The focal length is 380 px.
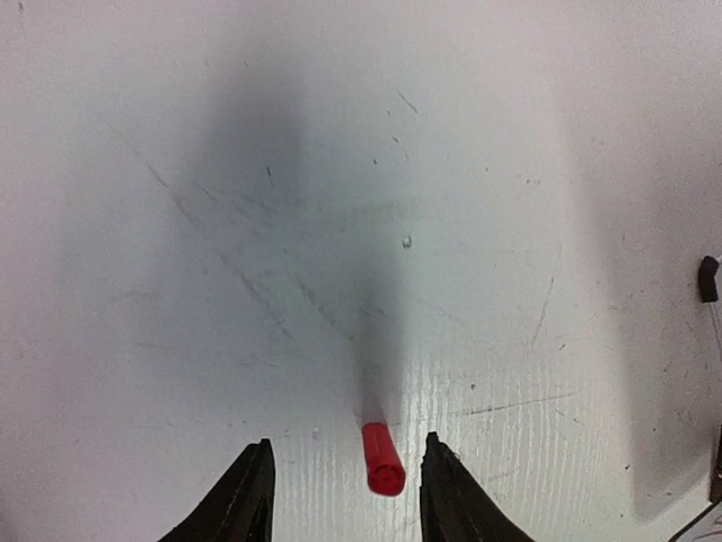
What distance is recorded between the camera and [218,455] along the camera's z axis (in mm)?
146

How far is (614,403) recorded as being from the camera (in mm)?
150

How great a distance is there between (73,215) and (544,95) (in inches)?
9.35

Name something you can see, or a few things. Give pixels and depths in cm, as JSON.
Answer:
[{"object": "red cap", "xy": [381, 457], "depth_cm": 11.5}]

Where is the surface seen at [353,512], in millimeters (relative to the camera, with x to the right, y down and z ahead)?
(1, 109, 145)

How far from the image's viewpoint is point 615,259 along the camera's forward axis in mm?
155

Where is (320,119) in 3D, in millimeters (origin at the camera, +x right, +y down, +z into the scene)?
(-13, -62, 157)

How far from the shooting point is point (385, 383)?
5.88 inches

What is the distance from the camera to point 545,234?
0.509 feet

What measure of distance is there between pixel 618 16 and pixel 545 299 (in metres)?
0.19

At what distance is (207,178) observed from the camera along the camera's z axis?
0.507ft

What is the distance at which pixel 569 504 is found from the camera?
0.15 meters

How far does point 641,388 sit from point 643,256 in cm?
6.8

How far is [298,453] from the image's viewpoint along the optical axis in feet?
0.48

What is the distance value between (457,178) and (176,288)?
0.13 m
